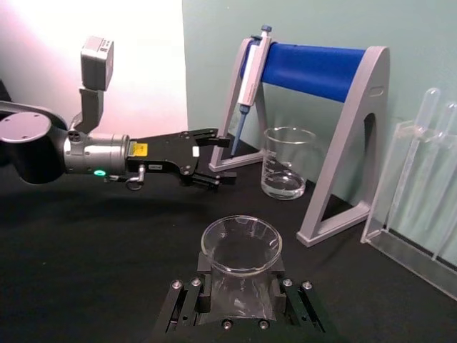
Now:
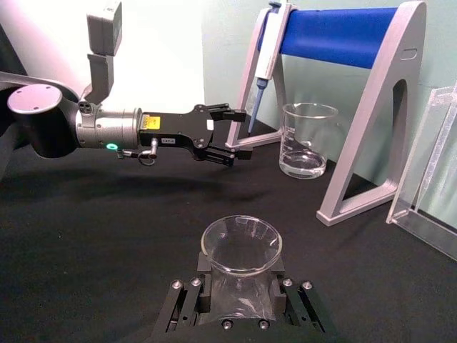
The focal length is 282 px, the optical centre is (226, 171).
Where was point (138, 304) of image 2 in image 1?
[127, 331]
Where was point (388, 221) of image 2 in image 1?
[362, 241]
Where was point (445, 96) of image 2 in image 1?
[408, 129]
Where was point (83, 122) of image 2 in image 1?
[72, 150]
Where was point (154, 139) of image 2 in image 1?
[142, 166]
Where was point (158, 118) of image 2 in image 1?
[145, 145]
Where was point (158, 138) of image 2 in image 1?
[146, 165]
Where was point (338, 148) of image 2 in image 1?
[317, 169]
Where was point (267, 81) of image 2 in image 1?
[249, 107]
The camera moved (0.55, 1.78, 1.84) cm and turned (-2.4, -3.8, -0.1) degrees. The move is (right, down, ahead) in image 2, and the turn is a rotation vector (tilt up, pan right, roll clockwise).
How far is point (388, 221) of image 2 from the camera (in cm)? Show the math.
Match in image 1: (362, 241)
Lens distortion: small
Without the rotation = (362, 241) rotated by (2.4, 3.8, 0.1) degrees = (384, 231)
Shift in y = 231 - 221 = 10 px
Pixels from centre = 231 - 171 = 60 px
Depth = (focal length · move down - pixels from centre · move ahead) / shift = (282 · 1.78 - 60 · 1.84) / 10 = (501.96 - 110.4) / 10 = 391.56 / 10 = 39.2 cm
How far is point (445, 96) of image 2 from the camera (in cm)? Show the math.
Match in image 1: (408, 129)
Lens distortion: small
Without the rotation = (408, 129) rotated by (2.4, 3.8, 0.1) degrees = (437, 115)
Shift in y = 115 - 96 = 19 px
Pixels from centre = 115 - 171 = -56 px
Depth = (focal length · move down - pixels from centre · move ahead) / shift = (282 · 1.78 - (-56) · 1.84) / 19 = (501.96 - (-103.04)) / 19 = 605 / 19 = 31.8 cm
